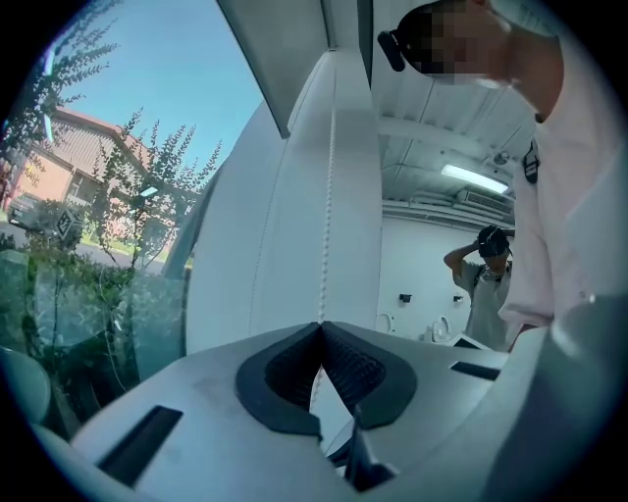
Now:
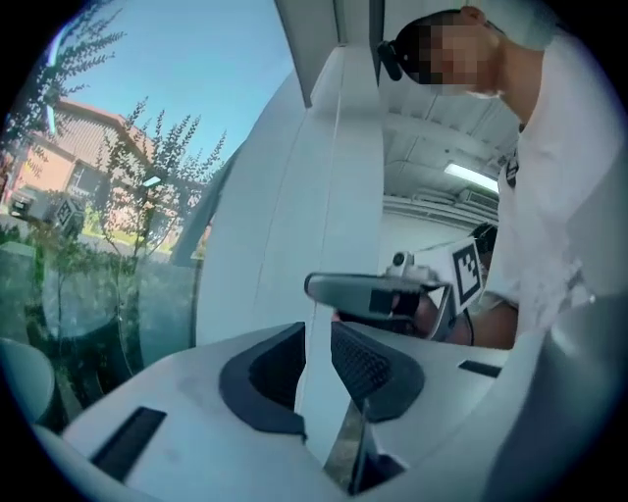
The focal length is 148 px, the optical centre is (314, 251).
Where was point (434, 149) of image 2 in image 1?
[429, 151]
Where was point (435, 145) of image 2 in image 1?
[430, 147]
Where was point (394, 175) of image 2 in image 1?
[391, 179]
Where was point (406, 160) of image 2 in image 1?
[402, 163]
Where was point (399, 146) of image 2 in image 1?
[395, 150]
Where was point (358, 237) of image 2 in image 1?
[358, 252]
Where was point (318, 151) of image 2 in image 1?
[311, 159]
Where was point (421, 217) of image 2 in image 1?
[420, 219]
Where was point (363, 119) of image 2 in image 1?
[357, 122]
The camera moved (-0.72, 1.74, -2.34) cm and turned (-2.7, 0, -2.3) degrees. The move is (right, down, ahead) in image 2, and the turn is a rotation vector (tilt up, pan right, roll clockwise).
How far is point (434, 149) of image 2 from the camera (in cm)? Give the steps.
Match in image 1: (429, 151)
Lens distortion: too large to triangulate
Depth: about 132.9 cm
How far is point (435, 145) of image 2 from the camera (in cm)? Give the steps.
Match in image 1: (430, 147)
Lens distortion: too large to triangulate
Depth: about 127.0 cm
